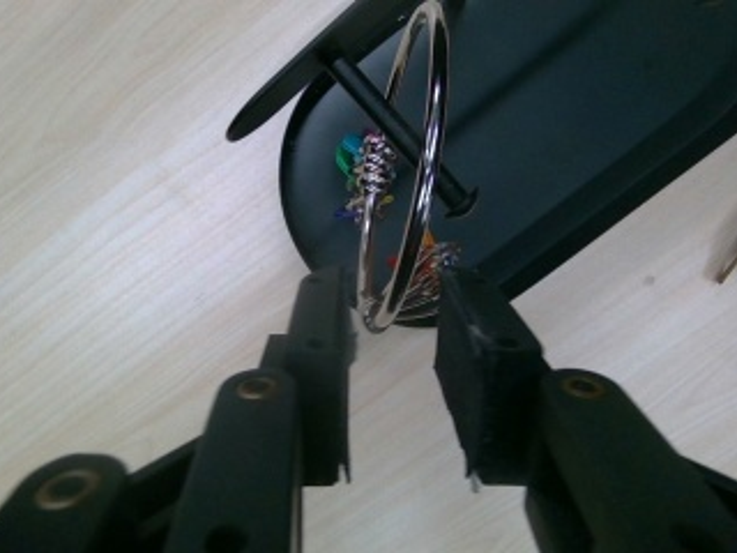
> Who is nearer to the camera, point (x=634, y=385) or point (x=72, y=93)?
point (x=72, y=93)
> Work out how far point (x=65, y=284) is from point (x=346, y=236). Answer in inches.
6.4
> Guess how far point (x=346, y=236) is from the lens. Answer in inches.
11.0
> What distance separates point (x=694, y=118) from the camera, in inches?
11.1
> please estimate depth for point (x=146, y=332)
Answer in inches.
11.1
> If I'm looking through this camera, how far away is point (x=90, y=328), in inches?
11.0
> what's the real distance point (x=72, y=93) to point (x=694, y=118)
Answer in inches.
13.4
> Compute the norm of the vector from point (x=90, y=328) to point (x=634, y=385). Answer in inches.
12.7
